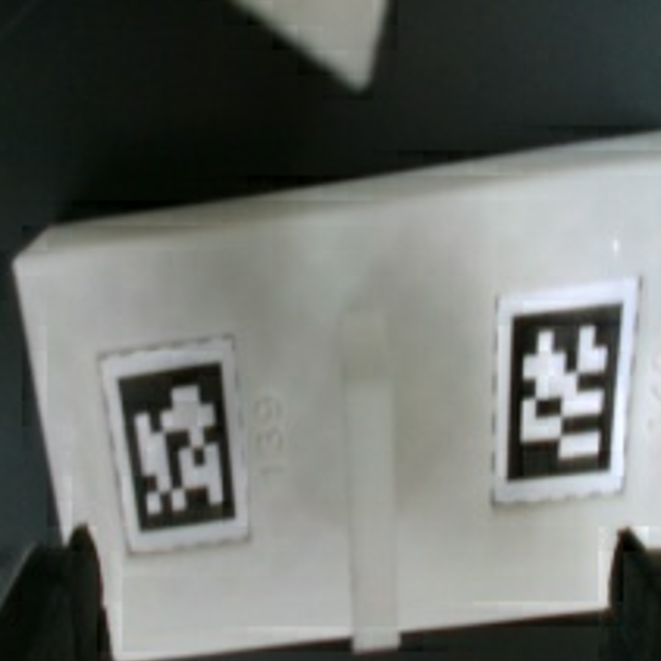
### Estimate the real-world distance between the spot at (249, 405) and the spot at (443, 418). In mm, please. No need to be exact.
38

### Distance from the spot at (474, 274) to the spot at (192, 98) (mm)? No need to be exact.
57

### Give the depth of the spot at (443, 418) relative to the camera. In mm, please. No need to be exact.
96

